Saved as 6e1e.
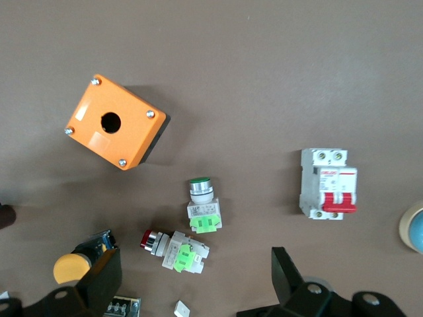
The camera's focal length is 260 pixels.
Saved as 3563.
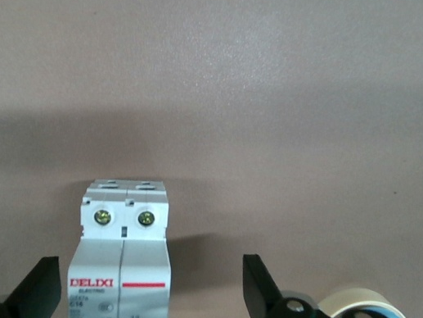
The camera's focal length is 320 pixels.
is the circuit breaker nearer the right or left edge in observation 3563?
left
